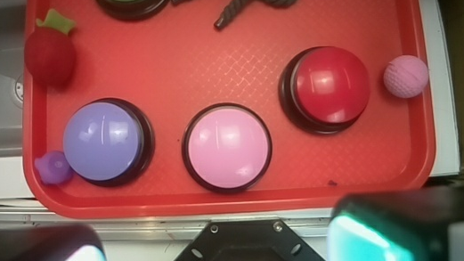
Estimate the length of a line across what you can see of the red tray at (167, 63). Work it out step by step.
Physical span ≈ 42.5 cm
Opposite edges: (25, 76), (425, 57)
Span in pixels = √((425 - 25)² + (76 - 57)²) = 400 px
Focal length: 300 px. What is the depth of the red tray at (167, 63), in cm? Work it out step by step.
Depth = focal length × physical span / span in pixels = 300 × 42.5 / 400 = 31.9 cm
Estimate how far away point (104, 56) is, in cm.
31.6
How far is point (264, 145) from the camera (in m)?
0.271
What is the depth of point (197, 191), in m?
0.303
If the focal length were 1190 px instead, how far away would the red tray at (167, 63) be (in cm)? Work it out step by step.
Depth = focal length × physical span / span in pixels = 1190 × 42.5 / 400 = 126.4 cm
